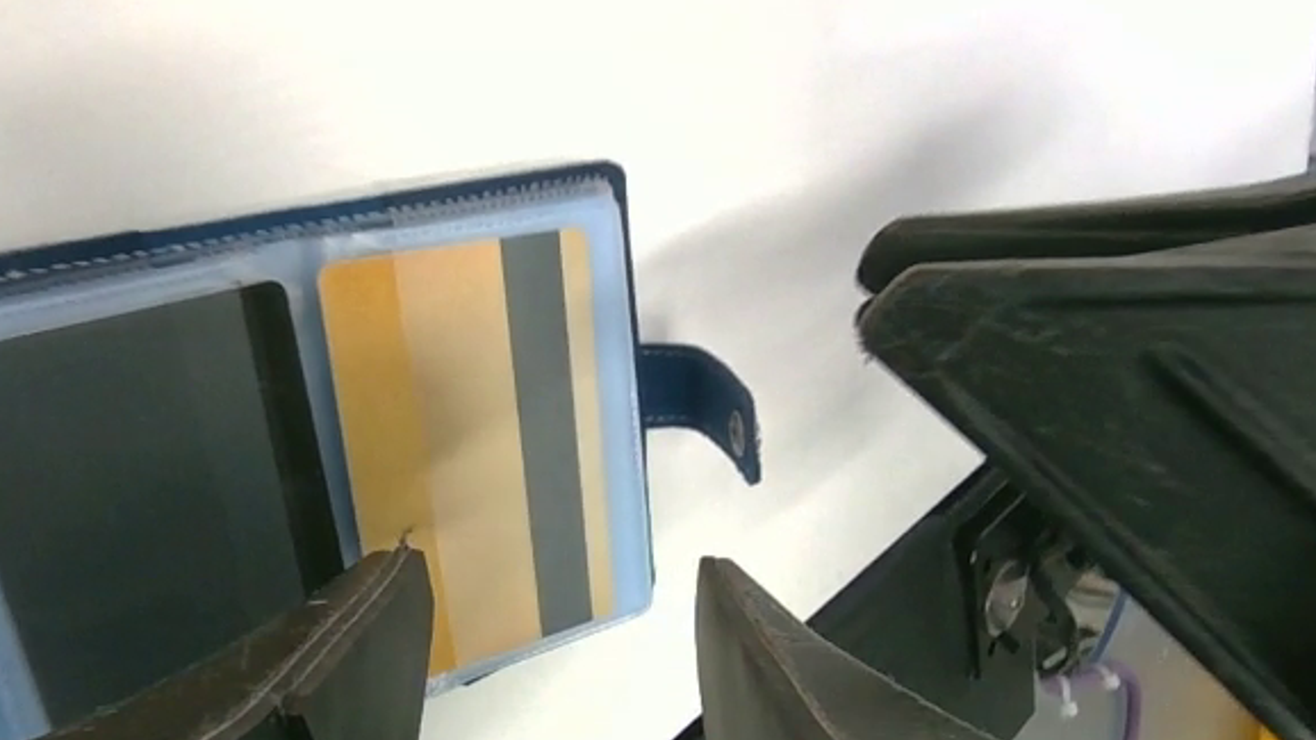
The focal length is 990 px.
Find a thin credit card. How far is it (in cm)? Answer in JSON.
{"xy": [458, 319], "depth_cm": 18.5}
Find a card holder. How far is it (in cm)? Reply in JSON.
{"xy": [83, 440], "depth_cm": 14.9}
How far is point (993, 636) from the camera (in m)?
0.379
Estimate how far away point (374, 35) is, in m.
0.174
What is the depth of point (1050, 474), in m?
0.131
